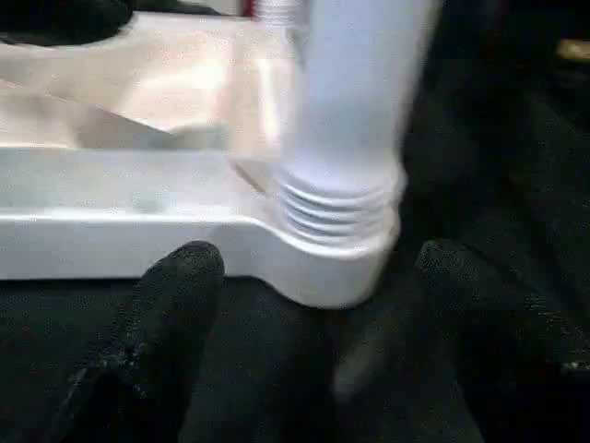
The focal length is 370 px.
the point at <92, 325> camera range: 0.175 meters.
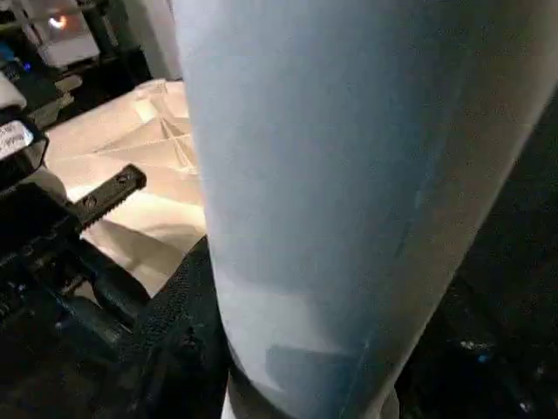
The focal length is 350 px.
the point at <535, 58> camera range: 0.040 meters.
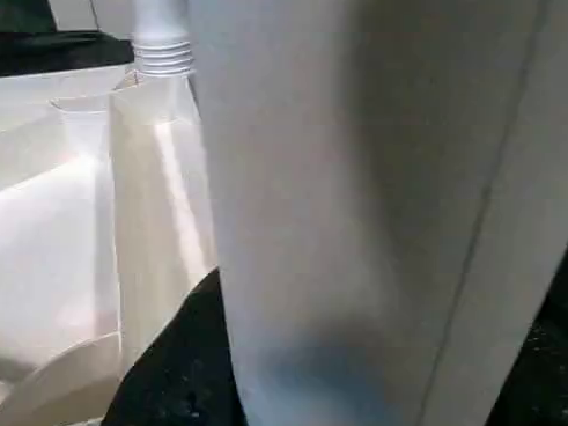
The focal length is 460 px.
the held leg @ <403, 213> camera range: 0.046 meters.
